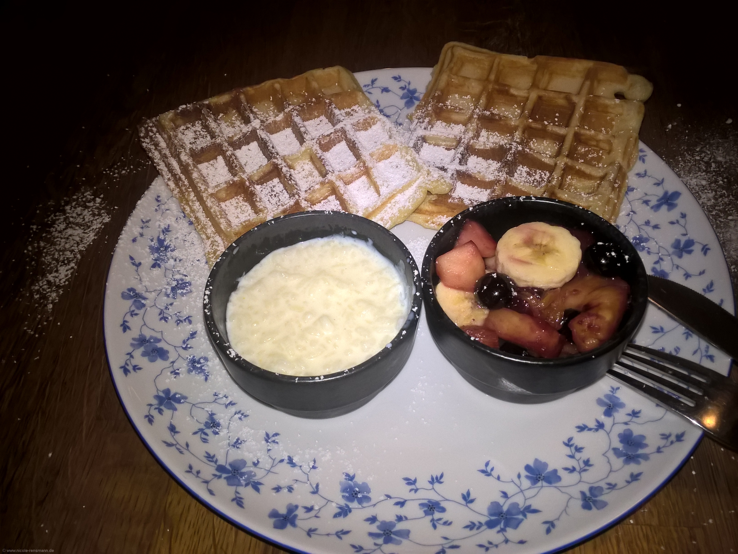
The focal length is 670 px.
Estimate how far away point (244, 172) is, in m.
0.341
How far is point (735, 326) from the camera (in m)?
0.278
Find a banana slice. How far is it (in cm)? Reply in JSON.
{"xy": [539, 255], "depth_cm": 27.0}
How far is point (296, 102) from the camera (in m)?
0.368
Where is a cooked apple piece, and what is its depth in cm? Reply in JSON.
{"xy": [590, 306], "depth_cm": 25.8}
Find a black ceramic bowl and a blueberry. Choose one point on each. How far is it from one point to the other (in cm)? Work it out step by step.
Black ceramic bowl: at (519, 367), depth ≈ 24.4 cm
Blueberry: at (605, 259), depth ≈ 26.7 cm
Difference in the image plane ≈ 5.6 cm
Depth difference = 26.7 − 24.4 = 2.3 cm
Straight-line distance = √(difference in the image plane² + depth difference²) = √(5.6² + 2.3²) = 6.1 cm
